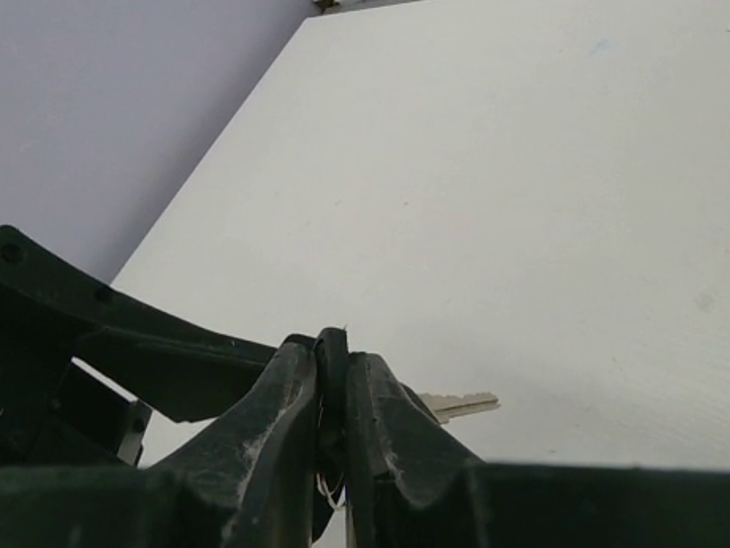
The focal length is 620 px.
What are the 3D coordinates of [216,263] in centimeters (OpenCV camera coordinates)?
(-14.0, -1.0, 57.9)

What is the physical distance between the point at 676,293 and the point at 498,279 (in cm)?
10.0

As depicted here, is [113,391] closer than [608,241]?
Yes

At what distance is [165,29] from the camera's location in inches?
27.69

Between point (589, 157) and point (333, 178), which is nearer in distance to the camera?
point (589, 157)

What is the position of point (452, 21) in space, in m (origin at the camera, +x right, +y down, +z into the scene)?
(0.078, -0.228, 0.567)

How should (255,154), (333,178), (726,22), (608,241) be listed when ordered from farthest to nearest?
1. (255,154)
2. (333,178)
3. (726,22)
4. (608,241)

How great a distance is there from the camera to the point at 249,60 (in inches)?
30.64

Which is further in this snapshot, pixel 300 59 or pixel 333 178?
pixel 300 59

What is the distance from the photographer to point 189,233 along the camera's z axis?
646 mm

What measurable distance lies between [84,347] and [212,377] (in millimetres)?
45

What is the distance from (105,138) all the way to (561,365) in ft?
1.89

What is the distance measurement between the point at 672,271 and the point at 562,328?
0.195ft

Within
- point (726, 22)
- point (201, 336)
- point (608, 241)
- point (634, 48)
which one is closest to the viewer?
point (201, 336)

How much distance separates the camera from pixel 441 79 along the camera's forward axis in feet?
1.73

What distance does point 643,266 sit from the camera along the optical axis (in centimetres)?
32.2

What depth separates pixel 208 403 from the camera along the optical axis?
0.734 feet

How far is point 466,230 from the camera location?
1.352 ft

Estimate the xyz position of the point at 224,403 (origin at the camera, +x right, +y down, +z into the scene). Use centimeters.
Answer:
(-5.1, 4.7, 22.2)

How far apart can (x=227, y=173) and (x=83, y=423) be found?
0.48m

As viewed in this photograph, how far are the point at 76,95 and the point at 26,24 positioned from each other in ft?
0.27

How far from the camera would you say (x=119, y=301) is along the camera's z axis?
0.679ft

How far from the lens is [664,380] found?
28.5cm
